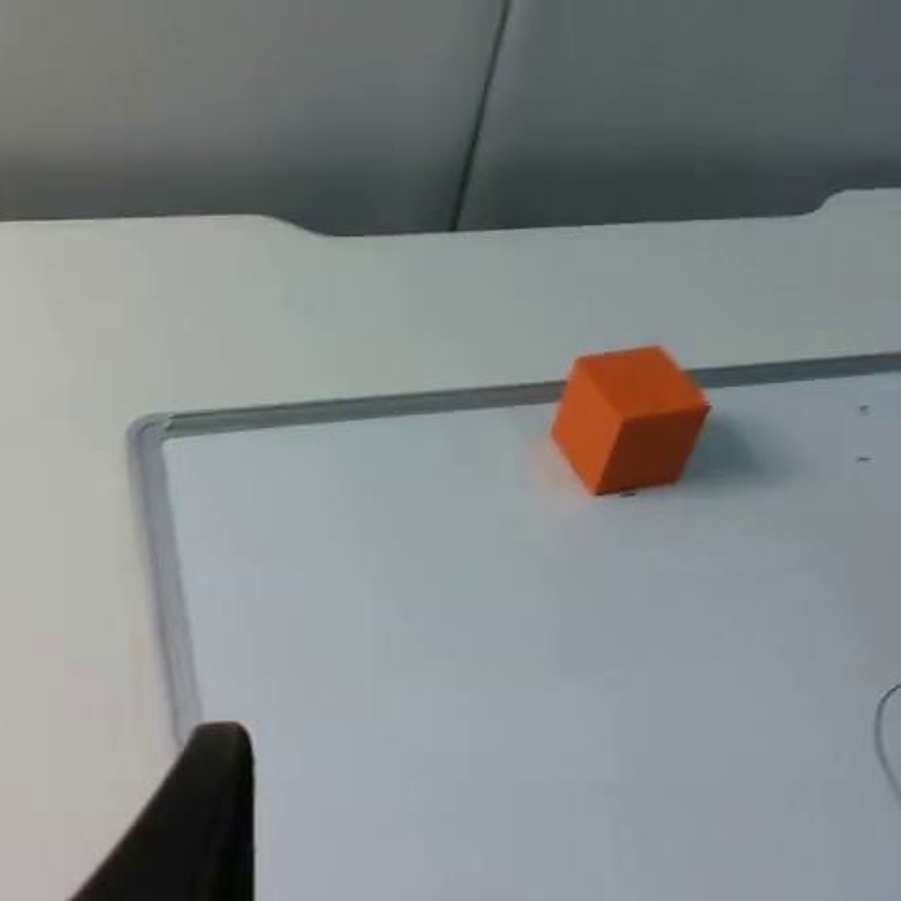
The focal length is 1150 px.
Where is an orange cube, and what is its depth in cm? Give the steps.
Position in the image: (631, 408)
Opposite edges: (552, 432), (709, 406)
Span in the image = √((709 − 552)² + (432 − 406)²) = 159 px
Physical span ≈ 7.8 cm
Distance = focal length × physical span ÷ span in the image = 1150 × 7.8 ÷ 159 = 56.4 cm
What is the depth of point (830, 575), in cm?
54.9
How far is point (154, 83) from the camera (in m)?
0.715
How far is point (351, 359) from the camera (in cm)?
63.1
